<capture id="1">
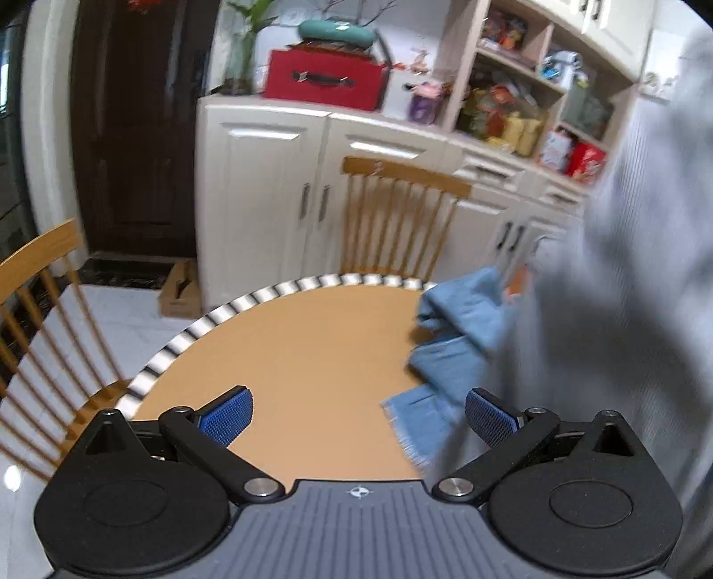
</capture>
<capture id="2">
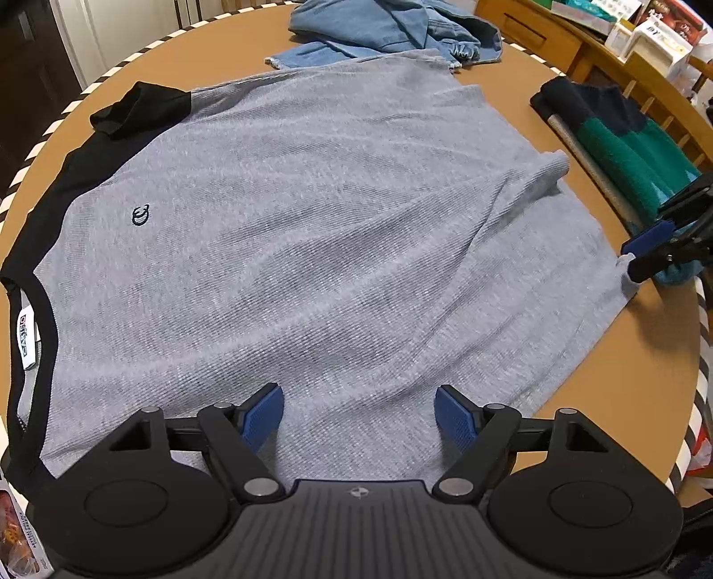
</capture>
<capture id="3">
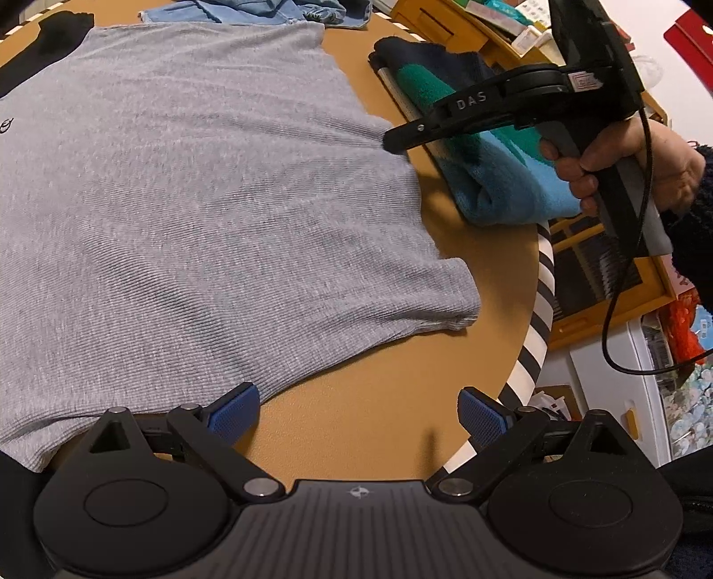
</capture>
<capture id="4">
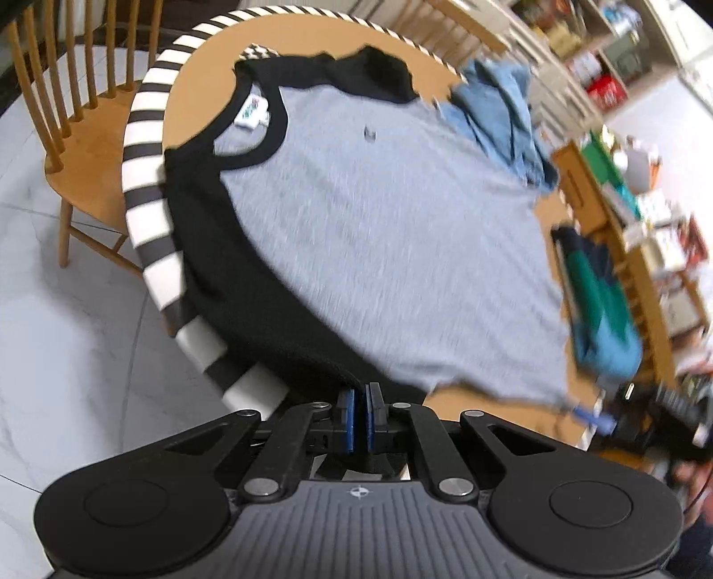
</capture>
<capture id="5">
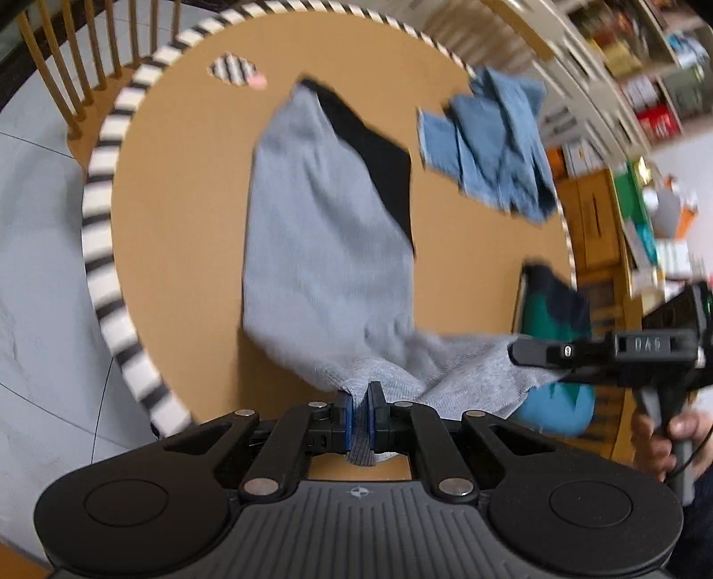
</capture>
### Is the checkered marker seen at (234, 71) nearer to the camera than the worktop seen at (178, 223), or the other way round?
the worktop

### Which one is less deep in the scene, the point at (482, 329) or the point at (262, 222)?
the point at (262, 222)

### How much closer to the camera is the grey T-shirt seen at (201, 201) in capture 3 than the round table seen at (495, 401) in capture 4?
128 millimeters

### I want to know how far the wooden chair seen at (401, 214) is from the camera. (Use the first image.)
about 1198 millimeters

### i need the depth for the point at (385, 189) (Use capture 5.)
about 367 millimeters

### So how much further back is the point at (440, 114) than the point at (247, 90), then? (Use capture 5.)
about 166 millimeters

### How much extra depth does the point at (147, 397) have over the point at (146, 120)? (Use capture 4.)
about 535 millimeters

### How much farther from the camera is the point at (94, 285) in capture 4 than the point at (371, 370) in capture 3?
546 millimeters

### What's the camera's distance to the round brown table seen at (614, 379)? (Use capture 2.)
about 185 millimeters

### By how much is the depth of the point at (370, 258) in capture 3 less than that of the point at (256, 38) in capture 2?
117 millimeters

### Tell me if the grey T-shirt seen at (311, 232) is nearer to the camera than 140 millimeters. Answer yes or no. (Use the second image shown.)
no

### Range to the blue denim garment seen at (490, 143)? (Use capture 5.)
about 456 millimeters

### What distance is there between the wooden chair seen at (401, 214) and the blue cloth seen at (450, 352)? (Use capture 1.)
about 827 millimeters

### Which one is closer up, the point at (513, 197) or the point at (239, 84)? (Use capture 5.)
the point at (239, 84)

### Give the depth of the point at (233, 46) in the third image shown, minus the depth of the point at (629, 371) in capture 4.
-235 millimeters

